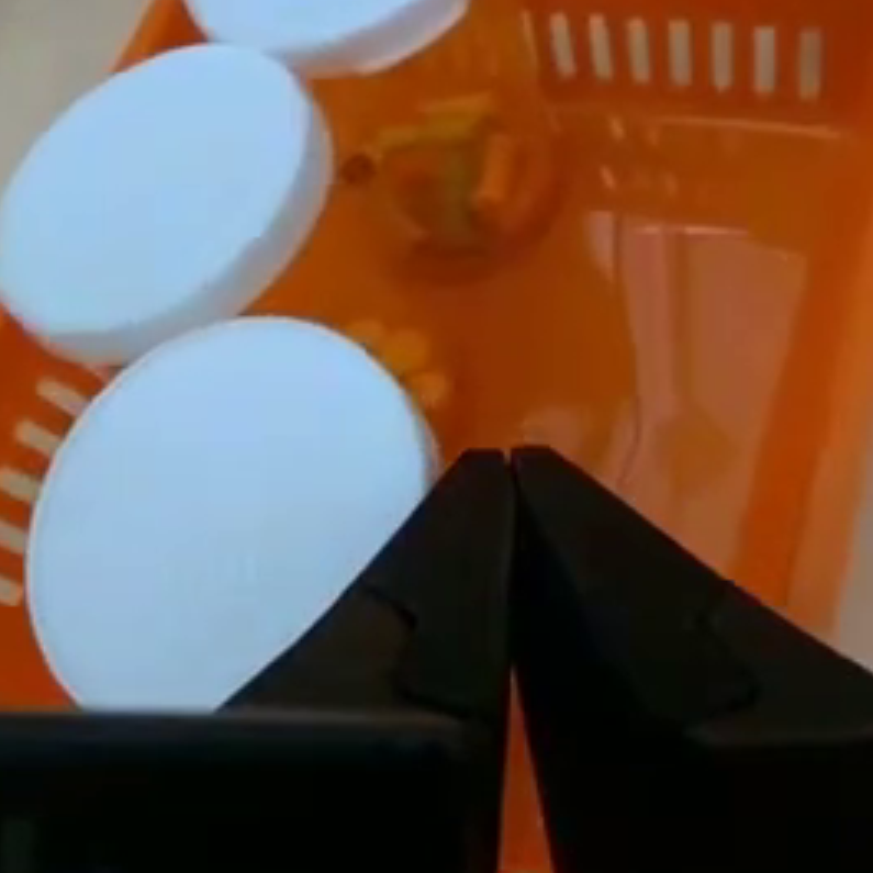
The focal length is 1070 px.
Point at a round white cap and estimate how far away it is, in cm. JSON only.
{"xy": [238, 479], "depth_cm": 11.8}
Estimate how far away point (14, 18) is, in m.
0.271
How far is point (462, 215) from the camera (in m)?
0.177
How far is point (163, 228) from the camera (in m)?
0.137
